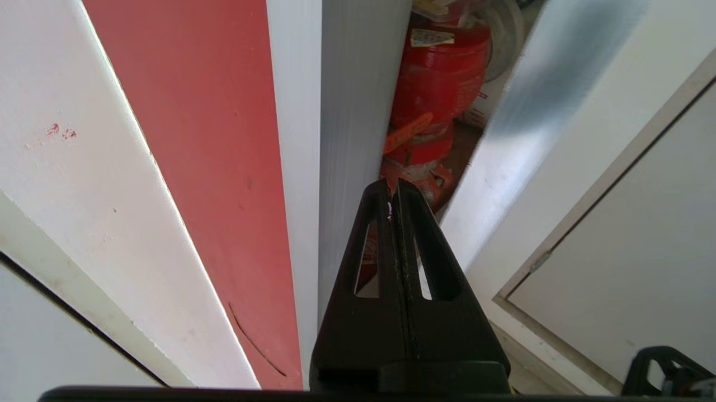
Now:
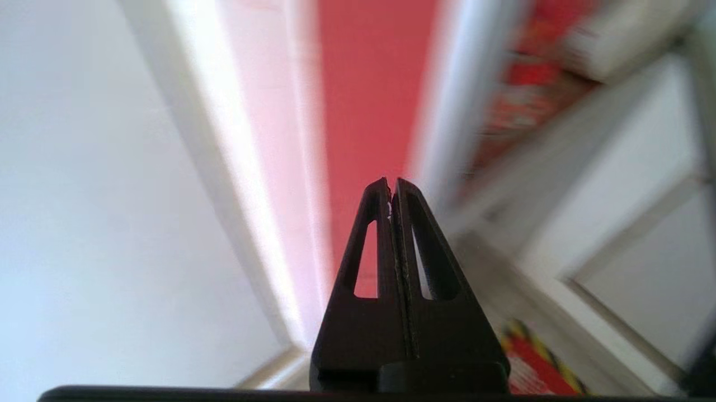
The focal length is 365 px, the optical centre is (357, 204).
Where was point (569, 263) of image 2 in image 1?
[504, 285]
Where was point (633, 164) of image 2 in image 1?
[542, 194]
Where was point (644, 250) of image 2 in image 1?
[563, 269]
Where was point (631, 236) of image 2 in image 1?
[550, 258]
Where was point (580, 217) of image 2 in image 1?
[503, 244]
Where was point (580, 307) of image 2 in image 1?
[515, 324]
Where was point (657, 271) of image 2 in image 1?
[576, 286]
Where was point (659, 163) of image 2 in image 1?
[564, 193]
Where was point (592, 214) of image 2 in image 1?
[512, 241]
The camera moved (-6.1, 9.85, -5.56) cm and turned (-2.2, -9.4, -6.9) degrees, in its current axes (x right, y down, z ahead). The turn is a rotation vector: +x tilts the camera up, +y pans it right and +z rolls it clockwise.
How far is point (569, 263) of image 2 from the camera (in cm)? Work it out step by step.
In image 1: (504, 285)
Lens distortion: small
Corrected for the turn = (504, 285) rotated by (2.2, 9.4, 6.9) degrees = (566, 299)
Shift in y = 299 − 263 = 36 px
Pixels from centre = 299 − 204 = 95 px
Depth = (focal length × move down − pixels from centre × move ahead) / shift = (365 × 9.85 − 95 × (-5.56)) / 36 = (3595.25 − (-528.2)) / 36 = 4123.45 / 36 = 114.5 cm
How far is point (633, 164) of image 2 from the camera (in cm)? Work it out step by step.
In image 1: (542, 194)
Lens distortion: small
Corrected for the turn = (542, 194) rotated by (2.2, 9.4, 6.9) degrees = (626, 207)
Shift in y = 207 − 164 = 43 px
Pixels from centre = 207 − 204 = 3 px
Depth = (focal length × move down − pixels from centre × move ahead) / shift = (365 × 9.85 − 3 × (-5.56)) / 43 = (3595.25 − (-16.68)) / 43 = 3611.93 / 43 = 84.0 cm
